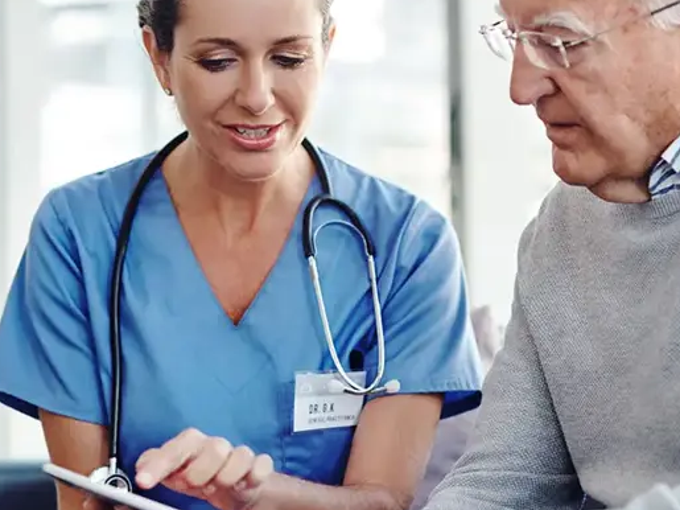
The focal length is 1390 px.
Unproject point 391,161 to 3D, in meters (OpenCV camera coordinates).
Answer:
(0.13, -0.23, 3.45)

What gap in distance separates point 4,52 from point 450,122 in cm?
140

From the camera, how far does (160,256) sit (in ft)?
5.51

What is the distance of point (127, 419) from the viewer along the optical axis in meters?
1.61

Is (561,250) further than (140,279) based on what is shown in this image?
No

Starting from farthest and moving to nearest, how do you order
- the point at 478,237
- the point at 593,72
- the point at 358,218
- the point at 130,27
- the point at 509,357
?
the point at 130,27 → the point at 478,237 → the point at 358,218 → the point at 509,357 → the point at 593,72

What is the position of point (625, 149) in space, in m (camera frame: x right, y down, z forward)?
(0.25, -0.09, 1.21)

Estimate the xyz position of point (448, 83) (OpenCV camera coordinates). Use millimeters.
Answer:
(254, -402, 3278)

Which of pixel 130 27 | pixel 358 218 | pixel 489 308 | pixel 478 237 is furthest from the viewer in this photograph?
pixel 130 27

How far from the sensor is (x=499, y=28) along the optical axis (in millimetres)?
1258

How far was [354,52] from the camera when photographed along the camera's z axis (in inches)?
135

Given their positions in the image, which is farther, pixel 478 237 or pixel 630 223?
pixel 478 237

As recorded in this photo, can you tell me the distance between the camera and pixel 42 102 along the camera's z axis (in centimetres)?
391

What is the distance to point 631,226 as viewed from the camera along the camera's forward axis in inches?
49.5

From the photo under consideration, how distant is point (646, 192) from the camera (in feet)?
4.05

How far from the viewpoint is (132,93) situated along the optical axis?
3878mm

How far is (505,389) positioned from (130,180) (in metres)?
0.59

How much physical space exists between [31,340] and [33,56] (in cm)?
239

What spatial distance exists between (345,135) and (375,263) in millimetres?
1858

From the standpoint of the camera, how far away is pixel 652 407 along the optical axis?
47.2 inches

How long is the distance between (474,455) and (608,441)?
160mm

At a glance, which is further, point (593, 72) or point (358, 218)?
point (358, 218)

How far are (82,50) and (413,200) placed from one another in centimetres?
241
